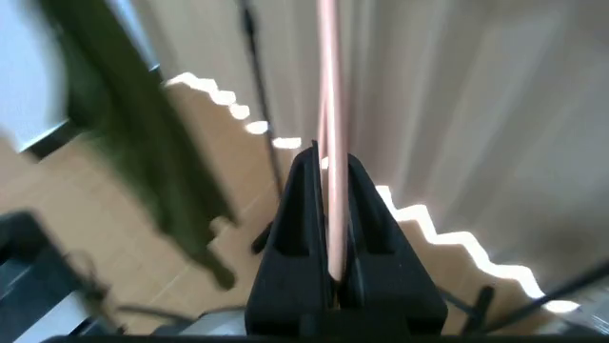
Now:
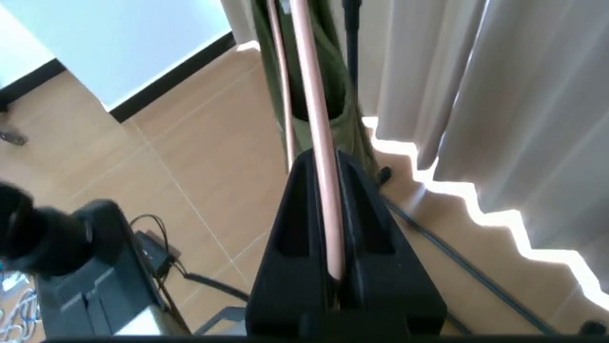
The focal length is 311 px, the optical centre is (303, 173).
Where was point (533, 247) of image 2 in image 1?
[437, 233]
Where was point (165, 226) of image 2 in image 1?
[95, 260]
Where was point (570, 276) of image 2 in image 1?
[466, 254]
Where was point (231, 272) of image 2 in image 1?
[167, 297]
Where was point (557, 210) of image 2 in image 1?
[447, 197]
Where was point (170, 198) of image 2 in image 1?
[98, 233]
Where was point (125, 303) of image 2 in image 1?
[44, 297]
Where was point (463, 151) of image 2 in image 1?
[370, 157]
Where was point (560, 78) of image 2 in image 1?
[421, 87]
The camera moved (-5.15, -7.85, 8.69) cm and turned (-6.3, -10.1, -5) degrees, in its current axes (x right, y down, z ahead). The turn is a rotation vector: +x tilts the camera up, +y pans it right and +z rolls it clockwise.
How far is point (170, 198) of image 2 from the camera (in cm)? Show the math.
Match in image 1: (98, 233)
Lens distortion: small
Corrected for the turn = (98, 233) rotated by (6.3, 10.1, 5) degrees = (168, 180)
Disparity in y = 180 - 198 = -18 px
Pixels from centre = 180 - 173 = 7 px
Depth = (focal length * move down - pixels from centre * move ahead) / disparity = (311 * (-7.85) - 7 * 8.69) / (-18) = (-2441.35 - 60.83) / (-18) = -2502.18 / (-18) = 139.0 cm
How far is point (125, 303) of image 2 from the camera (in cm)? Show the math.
Match in image 1: (44, 297)
Lens distortion: small
Corrected for the turn = (44, 297) rotated by (6.3, 10.1, 5) degrees = (125, 230)
Disparity in y = 230 - 303 = -73 px
Pixels from centre = 230 - 173 = 57 px
Depth = (focal length * move down - pixels from centre * move ahead) / disparity = (311 * (-7.85) - 57 * 8.69) / (-73) = (-2441.35 - 495.33) / (-73) = -2936.68 / (-73) = 40.2 cm
